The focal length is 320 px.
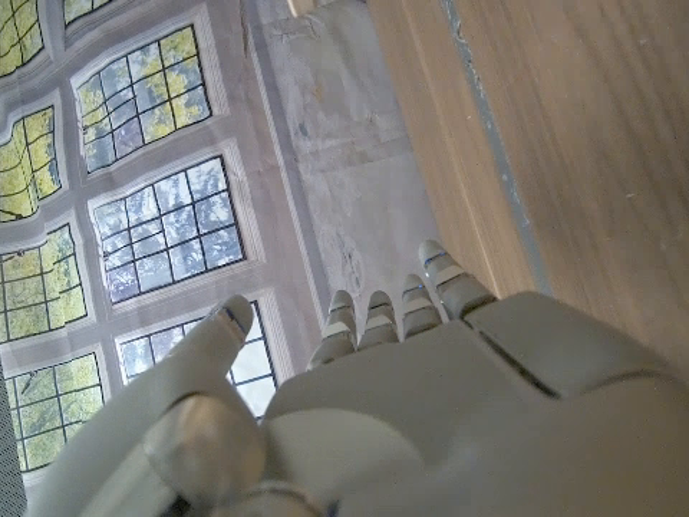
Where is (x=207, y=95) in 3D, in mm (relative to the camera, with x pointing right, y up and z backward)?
(-237, 258, -543)

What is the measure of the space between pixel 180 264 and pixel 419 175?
1.372 feet

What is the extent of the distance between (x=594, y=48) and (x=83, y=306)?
2.470 ft

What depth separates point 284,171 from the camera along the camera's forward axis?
0.519 metres

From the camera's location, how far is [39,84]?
624 millimetres

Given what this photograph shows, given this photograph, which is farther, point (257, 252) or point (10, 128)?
point (10, 128)

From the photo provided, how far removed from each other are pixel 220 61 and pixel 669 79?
1.965 ft

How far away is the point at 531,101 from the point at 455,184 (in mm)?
173

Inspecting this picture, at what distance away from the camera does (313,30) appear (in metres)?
0.540

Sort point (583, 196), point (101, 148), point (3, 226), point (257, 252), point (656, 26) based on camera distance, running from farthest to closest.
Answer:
point (3, 226), point (101, 148), point (257, 252), point (583, 196), point (656, 26)

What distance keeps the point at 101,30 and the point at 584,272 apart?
831 mm

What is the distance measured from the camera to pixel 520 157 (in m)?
0.213

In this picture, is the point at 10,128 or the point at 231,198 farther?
the point at 10,128

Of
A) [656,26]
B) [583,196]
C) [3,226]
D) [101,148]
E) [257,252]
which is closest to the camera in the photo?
[656,26]

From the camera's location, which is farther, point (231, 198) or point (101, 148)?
point (101, 148)

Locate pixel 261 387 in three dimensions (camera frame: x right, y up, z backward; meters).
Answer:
(-0.133, -0.189, -0.500)

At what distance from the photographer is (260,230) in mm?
514

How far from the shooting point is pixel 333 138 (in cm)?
52.0

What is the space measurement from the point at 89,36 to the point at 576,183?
2.713ft

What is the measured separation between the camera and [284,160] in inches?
20.50

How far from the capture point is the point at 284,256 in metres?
0.508

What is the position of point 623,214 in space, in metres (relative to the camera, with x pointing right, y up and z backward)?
(0.119, 0.017, -0.144)

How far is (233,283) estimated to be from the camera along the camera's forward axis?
0.513 metres
